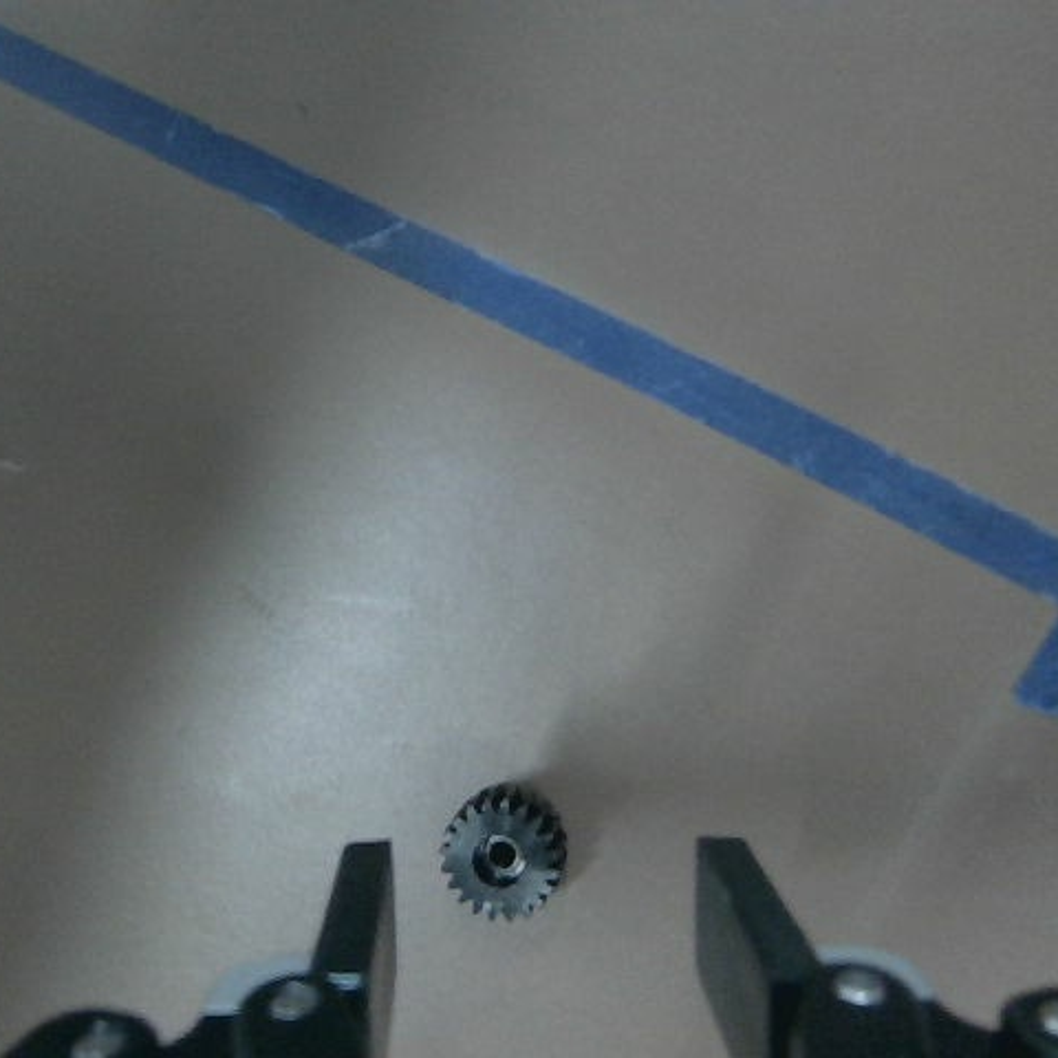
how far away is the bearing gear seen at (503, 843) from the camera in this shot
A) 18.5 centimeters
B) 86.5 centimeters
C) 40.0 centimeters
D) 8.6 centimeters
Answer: A
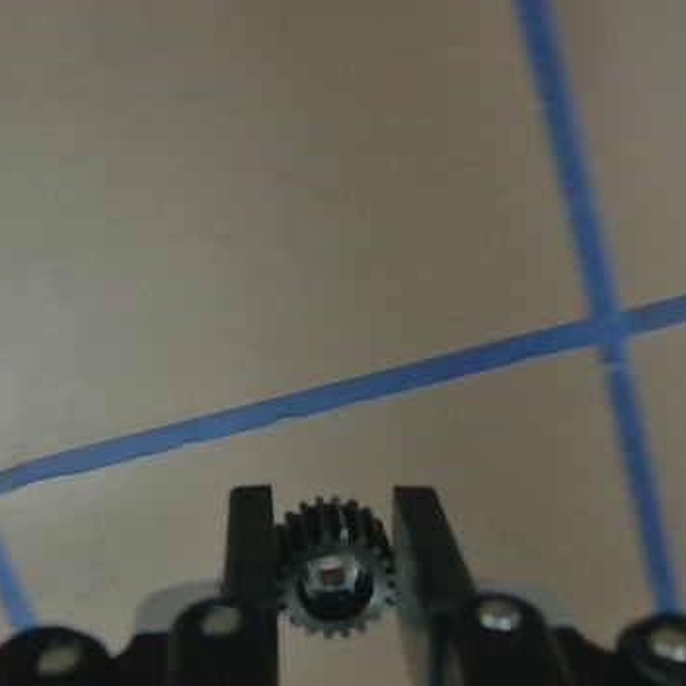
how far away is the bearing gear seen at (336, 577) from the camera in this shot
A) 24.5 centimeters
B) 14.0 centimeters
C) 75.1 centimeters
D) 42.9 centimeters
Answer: B
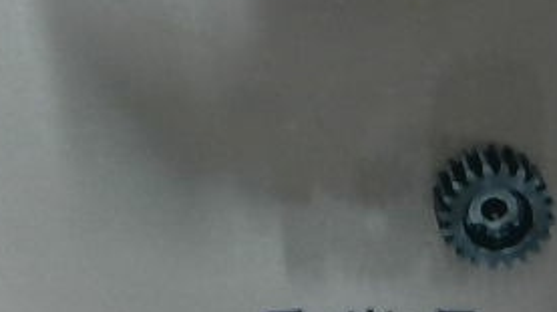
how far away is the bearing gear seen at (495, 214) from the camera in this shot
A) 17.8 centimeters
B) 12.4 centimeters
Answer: A
